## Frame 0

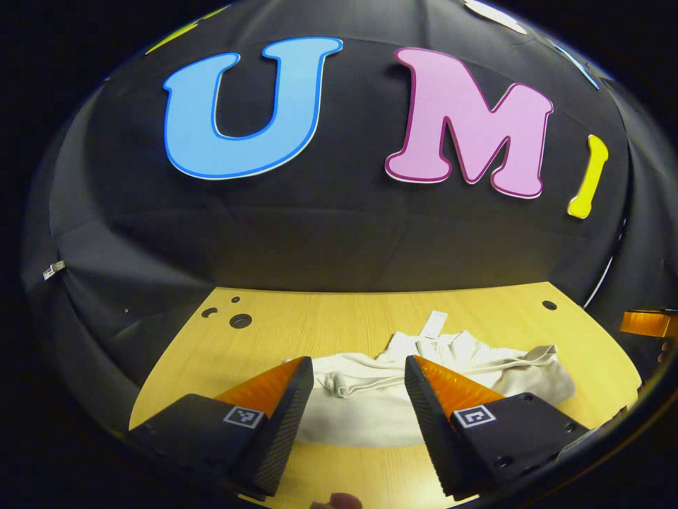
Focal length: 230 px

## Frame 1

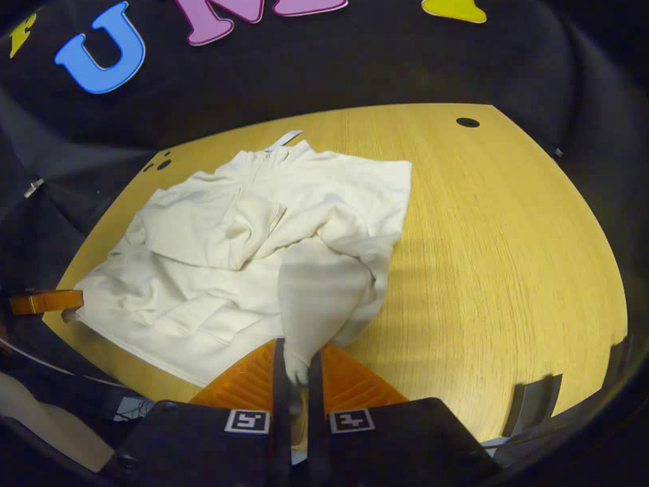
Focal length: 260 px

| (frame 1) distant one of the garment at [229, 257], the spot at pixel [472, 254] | garment at [229, 257] |
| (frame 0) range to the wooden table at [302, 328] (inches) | 17.5 |
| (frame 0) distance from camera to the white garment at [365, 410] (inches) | 10.1 |
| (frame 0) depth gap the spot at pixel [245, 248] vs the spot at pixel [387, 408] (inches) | 6.9 |
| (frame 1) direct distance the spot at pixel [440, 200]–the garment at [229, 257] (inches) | 12.3 |
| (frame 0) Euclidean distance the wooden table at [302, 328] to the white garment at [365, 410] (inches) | 9.2 |
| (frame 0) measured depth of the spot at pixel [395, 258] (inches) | 18.0 |
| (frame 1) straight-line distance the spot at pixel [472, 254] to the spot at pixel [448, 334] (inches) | 4.6 |
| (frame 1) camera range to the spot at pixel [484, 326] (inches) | 8.7 |
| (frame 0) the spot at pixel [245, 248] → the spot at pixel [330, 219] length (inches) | 7.4 |
